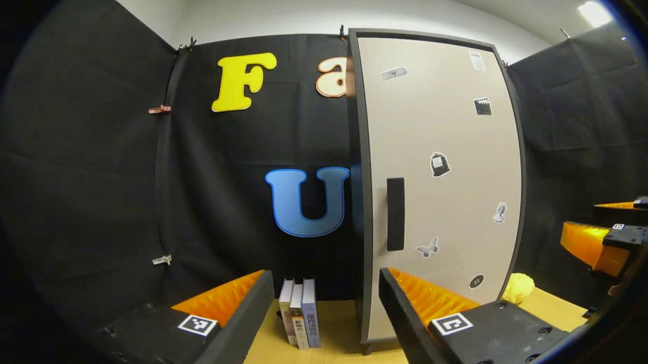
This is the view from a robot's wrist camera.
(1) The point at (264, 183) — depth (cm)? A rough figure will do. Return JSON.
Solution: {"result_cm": 85}
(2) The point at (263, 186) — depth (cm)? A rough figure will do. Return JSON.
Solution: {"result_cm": 85}
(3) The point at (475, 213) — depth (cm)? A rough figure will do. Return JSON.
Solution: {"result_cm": 37}
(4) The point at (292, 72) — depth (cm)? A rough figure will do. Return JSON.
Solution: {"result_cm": 86}
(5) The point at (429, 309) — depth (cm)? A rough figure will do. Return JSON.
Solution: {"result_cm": 9}
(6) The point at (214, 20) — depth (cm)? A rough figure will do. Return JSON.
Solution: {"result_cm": 82}
